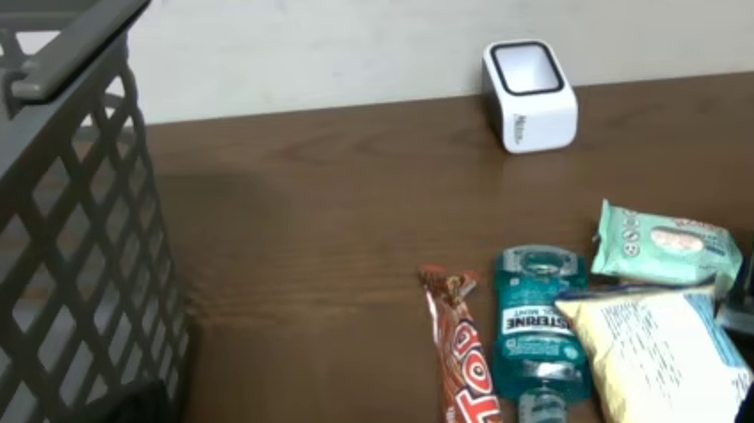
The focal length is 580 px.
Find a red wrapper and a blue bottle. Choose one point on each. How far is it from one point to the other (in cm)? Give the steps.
Red wrapper: at (472, 411), depth ≈ 37.8 cm
Blue bottle: at (543, 377), depth ≈ 39.3 cm
Offset across the image ≈ 5.2 cm
Depth offset = 39.3 - 37.8 = 1.5 cm
Straight-line distance = sqrt(offset across the image^2 + depth offset^2) = sqrt(5.2^2 + 1.5^2) = 5.4 cm
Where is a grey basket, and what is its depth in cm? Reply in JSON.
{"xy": [32, 315], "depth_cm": 21.9}
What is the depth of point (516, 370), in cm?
39.8
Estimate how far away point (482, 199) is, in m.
0.591
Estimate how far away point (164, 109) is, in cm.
69.4
